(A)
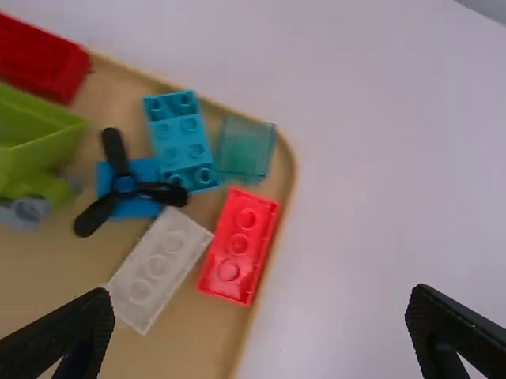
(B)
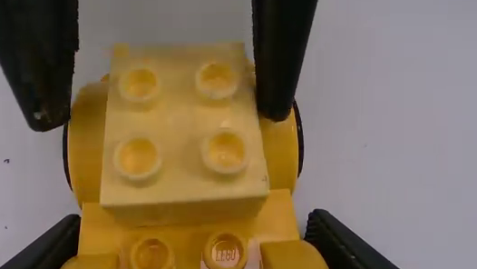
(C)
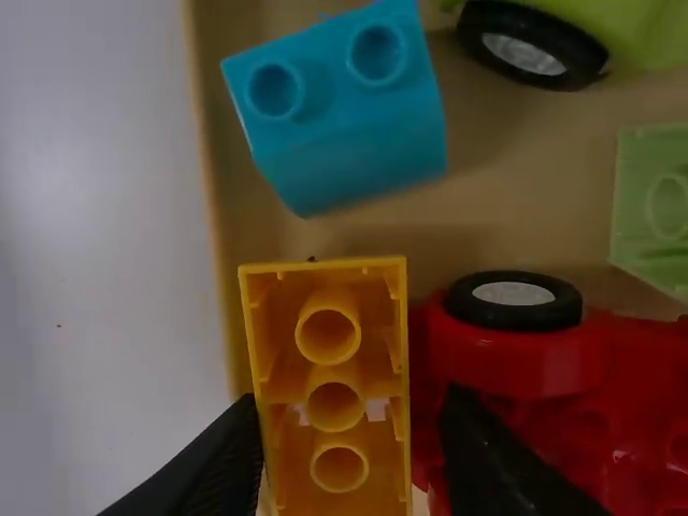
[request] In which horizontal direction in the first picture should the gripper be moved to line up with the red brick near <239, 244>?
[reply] Left.
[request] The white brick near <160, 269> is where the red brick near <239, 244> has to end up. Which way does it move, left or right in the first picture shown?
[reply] Left.
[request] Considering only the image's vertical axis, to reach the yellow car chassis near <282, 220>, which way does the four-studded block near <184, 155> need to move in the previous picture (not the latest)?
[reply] Down.
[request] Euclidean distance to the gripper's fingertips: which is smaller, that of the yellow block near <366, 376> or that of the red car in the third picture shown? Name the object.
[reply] The yellow block.
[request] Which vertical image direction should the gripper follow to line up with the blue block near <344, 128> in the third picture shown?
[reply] Up.
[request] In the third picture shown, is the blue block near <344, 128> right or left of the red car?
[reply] Left.
